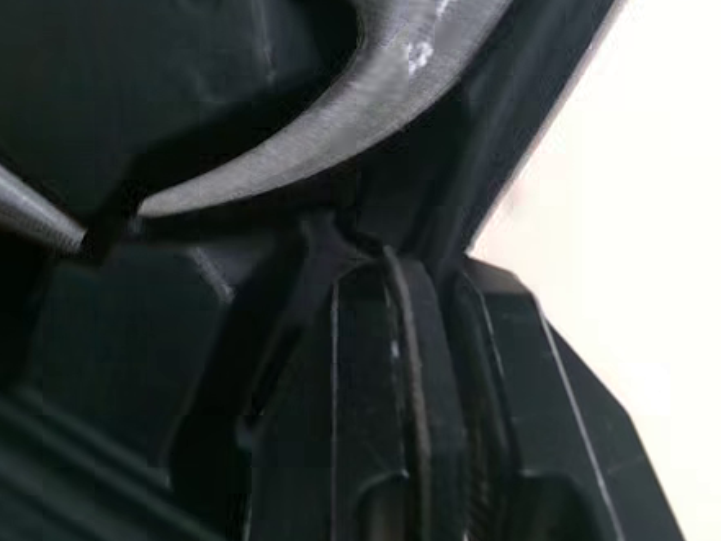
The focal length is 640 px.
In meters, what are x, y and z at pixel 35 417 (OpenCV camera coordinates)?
(-0.058, 0.026, 0.112)

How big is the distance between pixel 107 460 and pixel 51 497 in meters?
0.01

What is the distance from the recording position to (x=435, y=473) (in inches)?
2.31

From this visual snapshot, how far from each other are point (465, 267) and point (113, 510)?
2.94 inches

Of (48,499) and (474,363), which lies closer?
(474,363)

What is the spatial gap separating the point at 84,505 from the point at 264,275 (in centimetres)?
5.3

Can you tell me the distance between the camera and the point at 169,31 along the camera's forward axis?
84mm

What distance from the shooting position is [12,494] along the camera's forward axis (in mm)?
112

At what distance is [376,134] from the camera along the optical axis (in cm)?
8.6

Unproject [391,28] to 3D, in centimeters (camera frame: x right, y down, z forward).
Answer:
(0.4, -2.8, 7.4)

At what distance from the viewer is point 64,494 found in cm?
11.0

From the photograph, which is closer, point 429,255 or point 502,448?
point 502,448

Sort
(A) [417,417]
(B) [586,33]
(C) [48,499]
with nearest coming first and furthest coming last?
(A) [417,417] < (B) [586,33] < (C) [48,499]

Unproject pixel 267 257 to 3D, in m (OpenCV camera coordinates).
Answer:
(-0.015, -0.002, 0.100)

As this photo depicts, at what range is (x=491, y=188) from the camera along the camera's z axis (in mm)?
87

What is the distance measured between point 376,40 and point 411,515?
0.173 feet

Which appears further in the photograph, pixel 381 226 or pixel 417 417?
pixel 381 226

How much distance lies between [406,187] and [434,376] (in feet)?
0.12

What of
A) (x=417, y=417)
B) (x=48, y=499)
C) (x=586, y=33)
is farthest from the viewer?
(x=48, y=499)

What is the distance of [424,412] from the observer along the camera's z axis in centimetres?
6.1

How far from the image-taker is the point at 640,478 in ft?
0.20

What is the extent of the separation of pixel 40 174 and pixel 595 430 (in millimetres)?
83

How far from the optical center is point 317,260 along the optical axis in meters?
0.10
